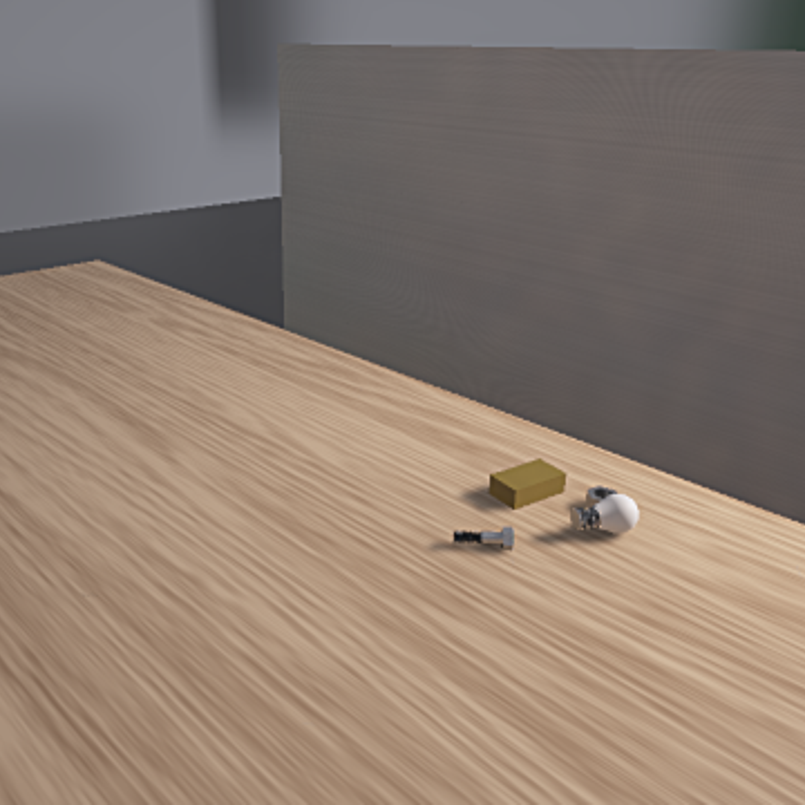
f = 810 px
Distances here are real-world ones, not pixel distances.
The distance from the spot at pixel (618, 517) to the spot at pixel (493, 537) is 79 millimeters.
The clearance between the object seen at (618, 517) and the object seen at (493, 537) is 40 millimeters.
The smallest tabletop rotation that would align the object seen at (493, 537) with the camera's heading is 89°.
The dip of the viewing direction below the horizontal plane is 23°.
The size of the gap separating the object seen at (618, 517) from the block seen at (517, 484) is 37 millimeters.
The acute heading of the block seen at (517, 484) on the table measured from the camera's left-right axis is 35°.
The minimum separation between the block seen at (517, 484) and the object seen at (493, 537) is 37 millimeters.
